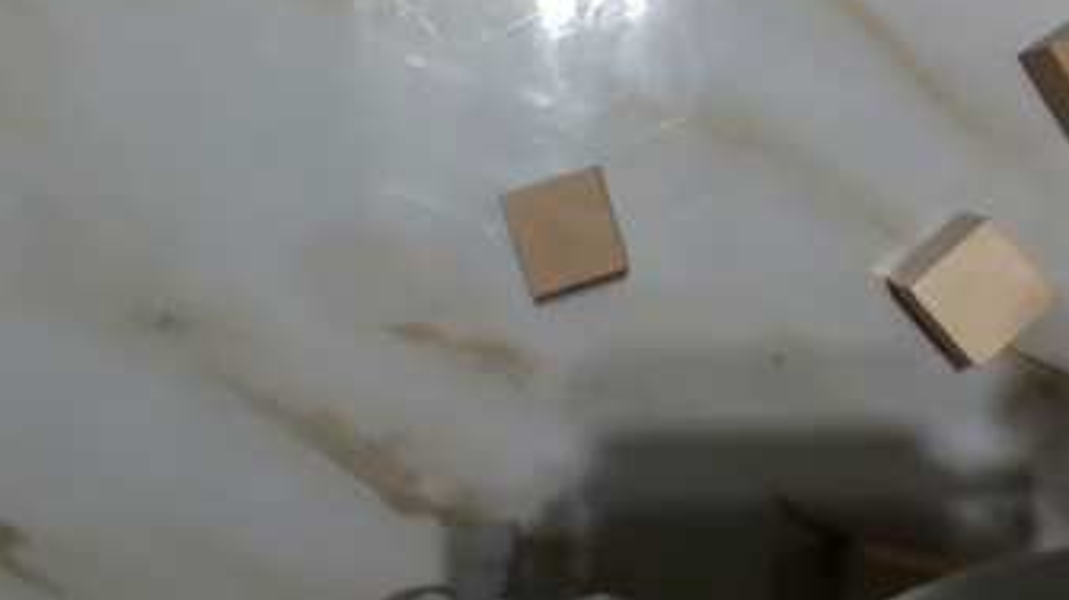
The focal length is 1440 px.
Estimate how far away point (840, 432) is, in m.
0.43
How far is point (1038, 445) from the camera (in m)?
0.43
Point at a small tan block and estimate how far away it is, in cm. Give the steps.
Position in the image: (569, 250)
Endpoints: (549, 180), (580, 284)
Span in the image = √((580 - 549)² + (284 - 180)²) = 109 px
True span ≈ 3.0 cm
Distance = focal length × true span / span in the image = 1440 × 3.0 / 109 = 39.6 cm
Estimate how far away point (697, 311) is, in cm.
42.5
